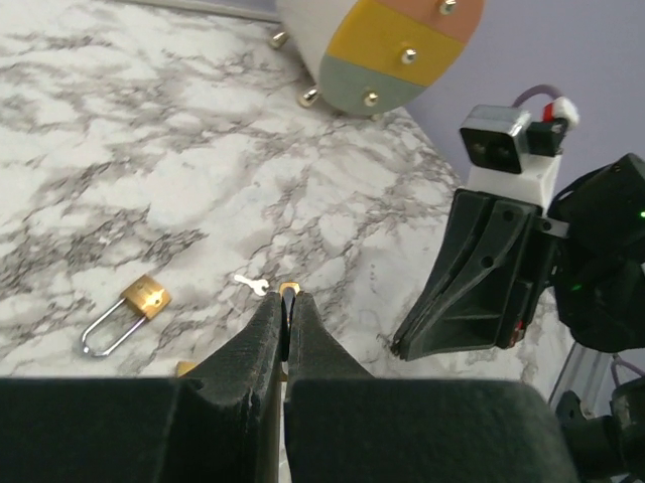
The camera is separated from the surface at (551, 323) by seventy-one centimetres.
Along the camera's viewing axis, the surface at (508, 414) is three centimetres out.
The surface at (156, 163) is at a depth of forty-two centimetres.
The camera is separated from the surface at (11, 72) by thirty-eight centimetres.
The surface at (539, 212) and the surface at (11, 72) sit about forty-five centimetres from each other.
